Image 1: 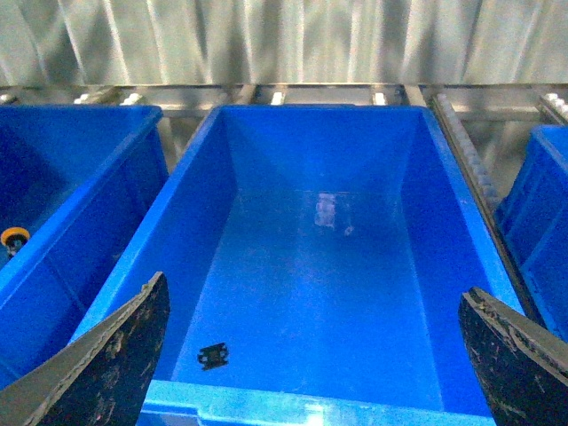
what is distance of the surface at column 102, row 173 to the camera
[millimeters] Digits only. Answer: 452
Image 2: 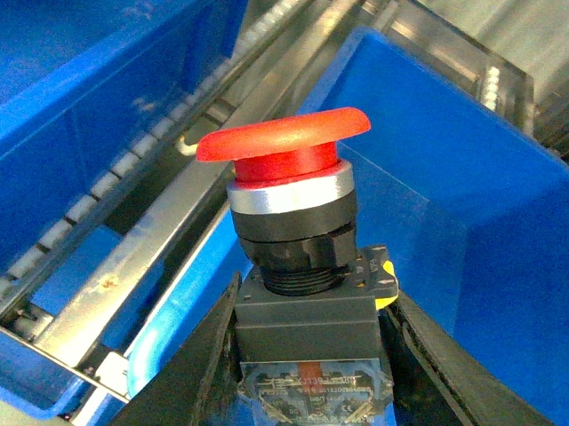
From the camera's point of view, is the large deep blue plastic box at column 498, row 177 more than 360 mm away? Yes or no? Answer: Yes
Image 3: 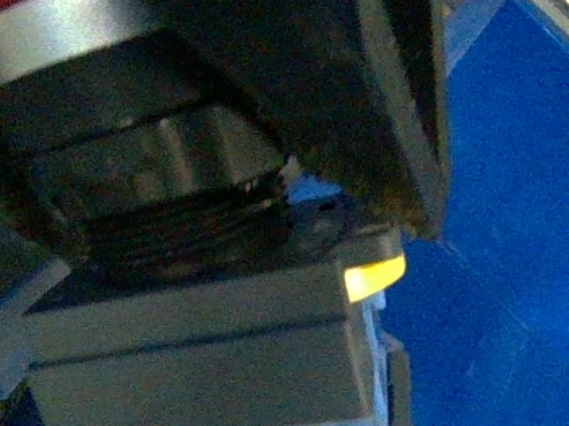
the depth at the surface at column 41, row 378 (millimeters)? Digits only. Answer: 63
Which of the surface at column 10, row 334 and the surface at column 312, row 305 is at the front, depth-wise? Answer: surface at column 312, row 305
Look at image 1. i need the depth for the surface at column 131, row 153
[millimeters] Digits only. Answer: 534
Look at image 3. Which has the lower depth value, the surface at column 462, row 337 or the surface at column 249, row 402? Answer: surface at column 249, row 402
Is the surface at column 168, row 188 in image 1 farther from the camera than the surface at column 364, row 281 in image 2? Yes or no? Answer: Yes
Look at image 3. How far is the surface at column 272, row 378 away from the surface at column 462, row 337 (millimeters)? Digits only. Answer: 444
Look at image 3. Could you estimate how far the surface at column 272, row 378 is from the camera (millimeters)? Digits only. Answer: 62
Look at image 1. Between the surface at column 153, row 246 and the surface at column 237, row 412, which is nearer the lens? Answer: surface at column 237, row 412
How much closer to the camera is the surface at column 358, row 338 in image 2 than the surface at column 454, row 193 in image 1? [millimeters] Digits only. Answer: 356
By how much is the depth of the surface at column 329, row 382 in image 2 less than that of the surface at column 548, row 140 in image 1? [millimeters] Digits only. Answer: 392
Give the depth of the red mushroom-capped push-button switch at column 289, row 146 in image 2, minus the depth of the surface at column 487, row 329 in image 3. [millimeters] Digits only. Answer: -425
